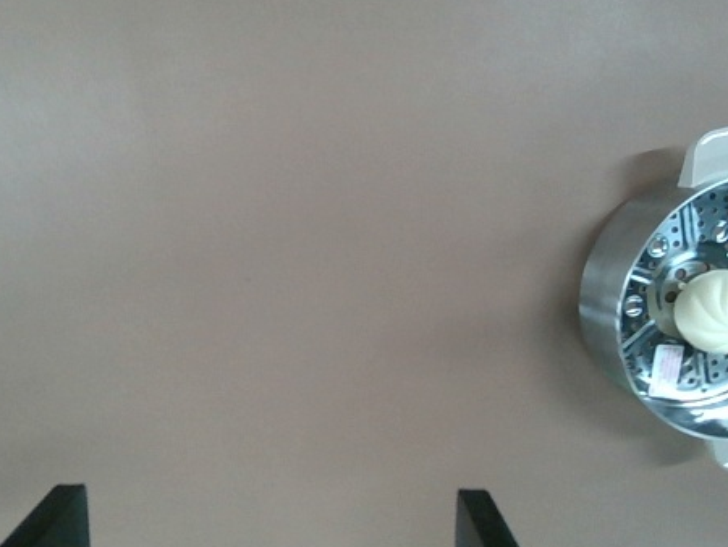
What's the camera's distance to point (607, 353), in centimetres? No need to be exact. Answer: 59 cm
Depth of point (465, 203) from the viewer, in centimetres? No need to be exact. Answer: 59 cm
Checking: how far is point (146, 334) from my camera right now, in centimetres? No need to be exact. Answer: 58 cm
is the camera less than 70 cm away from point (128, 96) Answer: yes
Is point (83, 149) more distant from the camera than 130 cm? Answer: no
